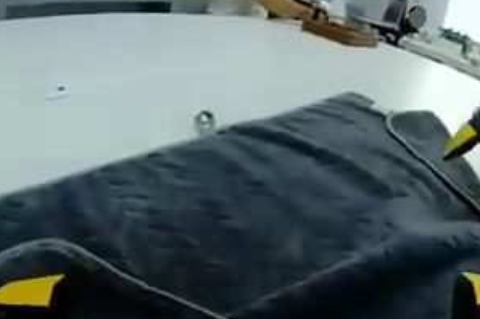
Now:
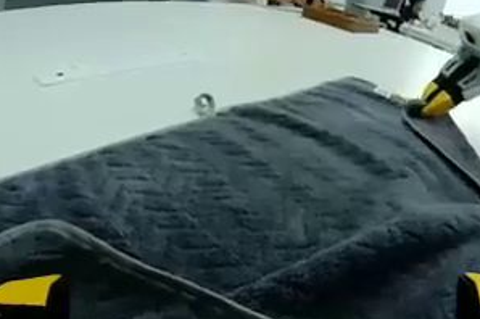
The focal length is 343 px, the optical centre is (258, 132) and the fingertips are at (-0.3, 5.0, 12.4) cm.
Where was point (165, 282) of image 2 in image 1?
[166, 302]
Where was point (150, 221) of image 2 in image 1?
[150, 241]
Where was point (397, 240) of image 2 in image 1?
[393, 261]
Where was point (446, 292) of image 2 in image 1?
[442, 310]
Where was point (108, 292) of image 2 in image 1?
[110, 311]
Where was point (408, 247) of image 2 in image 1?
[404, 267]
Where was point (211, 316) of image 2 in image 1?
out of view
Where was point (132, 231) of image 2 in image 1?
[133, 250]
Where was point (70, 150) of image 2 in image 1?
[71, 167]
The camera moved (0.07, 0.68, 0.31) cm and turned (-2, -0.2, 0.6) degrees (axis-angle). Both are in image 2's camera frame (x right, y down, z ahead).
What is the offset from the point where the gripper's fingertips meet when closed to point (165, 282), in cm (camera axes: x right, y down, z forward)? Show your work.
In image 1: (166, 302)
Lens distortion: too large to triangulate
Estimated depth ≈ 15.4 cm
Right of the camera ≈ -4.6 cm
Down from the camera ≈ 7.5 cm
Offset = (right, down, depth) - fingertips = (-4.6, 7.5, 15.4) - (-0.3, 5.0, 12.4) = (-4.3, 2.5, 3.0) cm
Would closing now pinch that exact spot? no
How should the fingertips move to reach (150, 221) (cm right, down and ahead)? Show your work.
In image 1: (150, 241)
Lens distortion: too large to triangulate
Estimated depth ≈ 19.7 cm
Right of the camera ≈ -6.6 cm
Down from the camera ≈ 5.5 cm
Offset = (right, down, depth) - fingertips = (-6.6, 5.5, 19.7) - (-0.3, 5.0, 12.4) = (-6.3, 0.5, 7.3) cm
Would closing now pinch that exact spot? no
